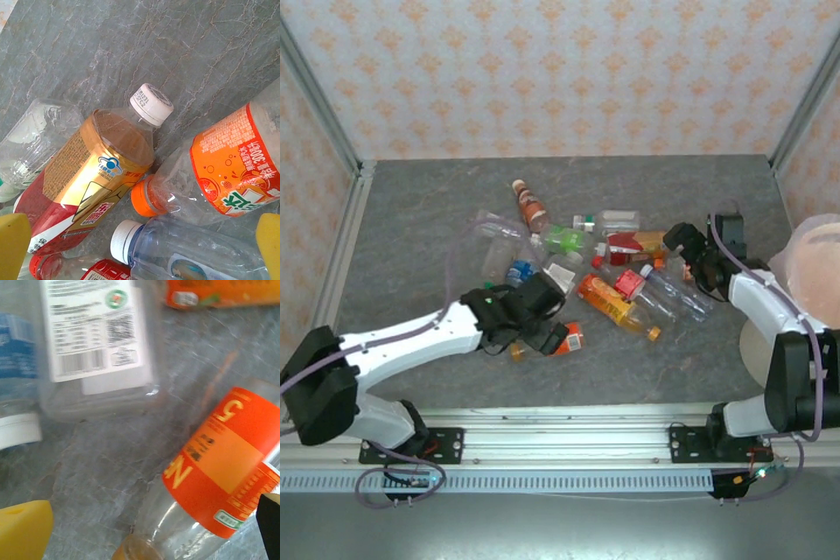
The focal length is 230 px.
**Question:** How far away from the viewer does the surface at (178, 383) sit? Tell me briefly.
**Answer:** The surface at (178, 383) sits about 18.9 cm away.

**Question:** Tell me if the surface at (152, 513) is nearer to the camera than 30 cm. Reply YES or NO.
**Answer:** YES.

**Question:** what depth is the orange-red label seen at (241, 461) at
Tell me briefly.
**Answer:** Close to 12.0 cm.

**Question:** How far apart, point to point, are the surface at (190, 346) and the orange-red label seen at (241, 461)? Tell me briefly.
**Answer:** That's roughly 10.8 cm.

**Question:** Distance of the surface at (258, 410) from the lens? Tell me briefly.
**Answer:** 12.0 cm or so.

